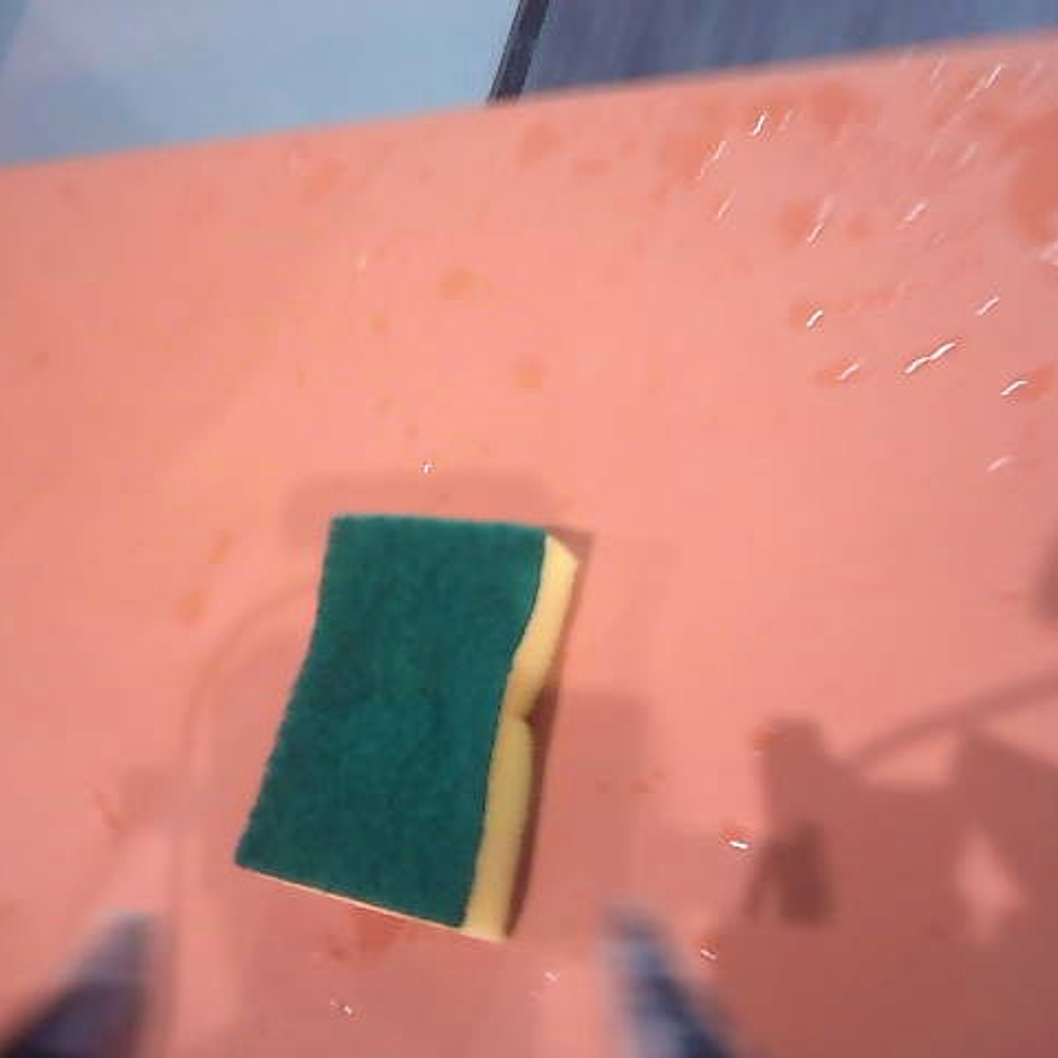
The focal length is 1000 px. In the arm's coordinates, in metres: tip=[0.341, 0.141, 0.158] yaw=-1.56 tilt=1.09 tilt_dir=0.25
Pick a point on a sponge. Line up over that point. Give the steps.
Sponge: at (395, 787)
Spot straight below the gripper: (757, 1006)
Offset right in the image ≈ -0.080 m
Offset up in the image ≈ 0.049 m
Image right, in the arm's axes = (cos(yaw), sin(yaw)) = (cos(-1.56), sin(-1.56)) = (0.011, -1.000)
Image up, in the arm's axes = (-sin(yaw), cos(yaw)) = (1.000, 0.011)
Move = offset right × image right + offset up × image up = -0.080 × (0.011, -1.000) + 0.049 × (1.000, 0.011) = (0.048, 0.081) m
Goal = tip + move = (0.341, 0.141) + (0.048, 0.081) = (0.389, 0.222) m
Distance to move = √(0.048² + 0.081²) = 0.094 m
Lined up before the move (within 0.02 m)? 0.094 ≥ 0.02, so no
